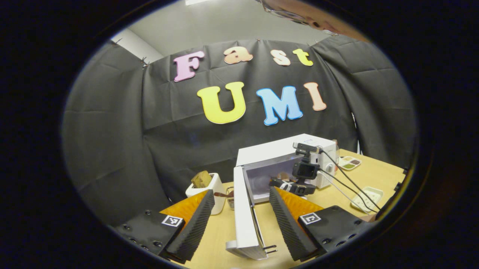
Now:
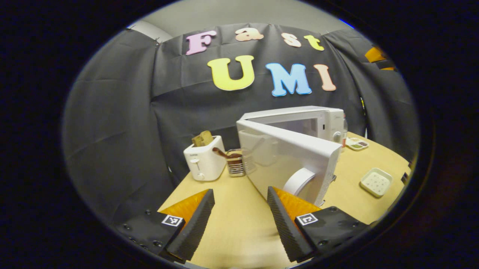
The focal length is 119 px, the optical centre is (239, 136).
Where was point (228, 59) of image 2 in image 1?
[218, 88]
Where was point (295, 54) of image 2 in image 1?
[285, 74]
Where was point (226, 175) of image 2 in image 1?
[227, 208]
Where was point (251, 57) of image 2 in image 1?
[241, 84]
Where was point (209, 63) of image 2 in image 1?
[198, 93]
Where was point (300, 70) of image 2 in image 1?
[291, 92]
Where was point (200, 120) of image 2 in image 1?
[195, 154]
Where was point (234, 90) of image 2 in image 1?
[226, 123]
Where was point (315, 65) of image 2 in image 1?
[305, 85]
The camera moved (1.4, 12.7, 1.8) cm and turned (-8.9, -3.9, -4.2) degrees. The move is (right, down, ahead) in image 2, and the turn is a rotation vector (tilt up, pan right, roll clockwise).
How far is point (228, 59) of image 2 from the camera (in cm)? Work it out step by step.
In image 1: (218, 88)
Lens distortion: too large to triangulate
Estimated depth ≈ 73.6 cm
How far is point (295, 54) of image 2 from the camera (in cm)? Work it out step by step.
In image 1: (285, 74)
Lens distortion: too large to triangulate
Estimated depth ≈ 72.2 cm
